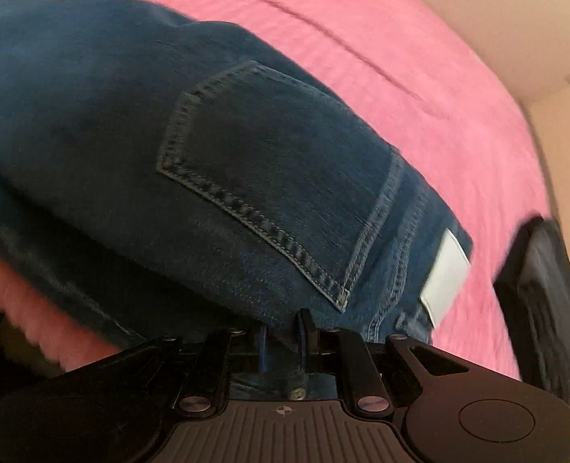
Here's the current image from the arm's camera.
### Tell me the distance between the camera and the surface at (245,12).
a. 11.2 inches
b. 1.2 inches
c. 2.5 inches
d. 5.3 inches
a

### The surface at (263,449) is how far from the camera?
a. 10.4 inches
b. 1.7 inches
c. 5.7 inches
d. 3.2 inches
b

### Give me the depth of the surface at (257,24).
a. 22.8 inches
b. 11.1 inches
b

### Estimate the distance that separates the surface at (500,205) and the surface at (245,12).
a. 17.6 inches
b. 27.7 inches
a

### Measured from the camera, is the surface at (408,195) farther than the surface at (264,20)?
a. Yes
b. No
b

